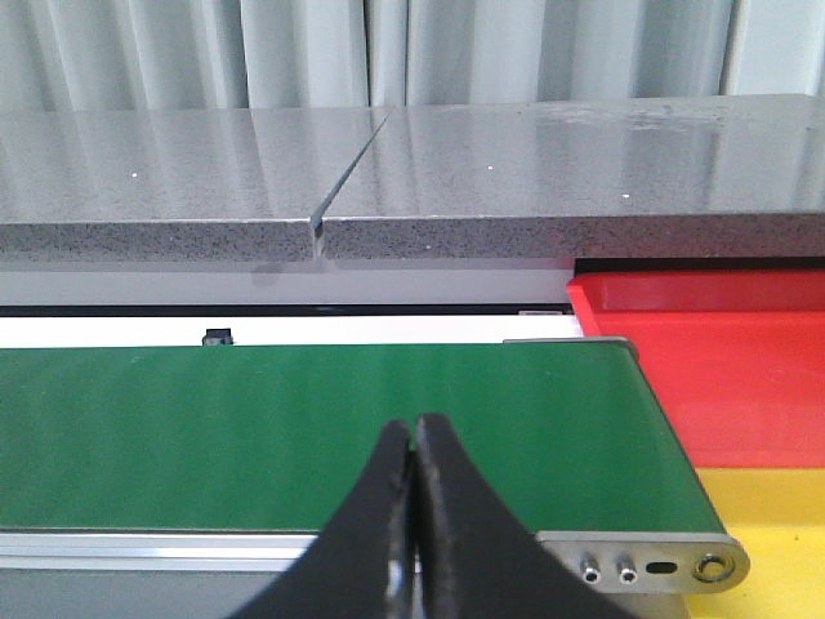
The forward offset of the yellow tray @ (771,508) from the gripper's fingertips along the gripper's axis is 17.7 centimetres.
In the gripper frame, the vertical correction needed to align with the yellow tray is 15.1 centimetres down.
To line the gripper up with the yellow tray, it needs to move 18.5 centimetres right.
